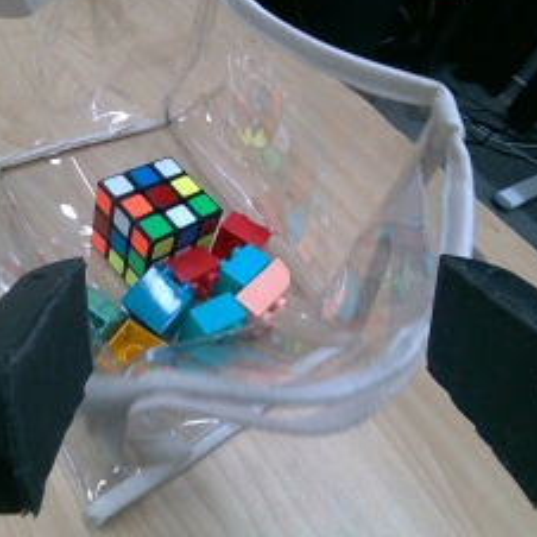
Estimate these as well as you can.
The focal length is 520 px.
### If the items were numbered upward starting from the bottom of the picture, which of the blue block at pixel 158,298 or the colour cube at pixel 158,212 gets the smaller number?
the blue block

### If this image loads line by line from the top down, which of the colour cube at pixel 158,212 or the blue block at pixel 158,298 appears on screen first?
the colour cube

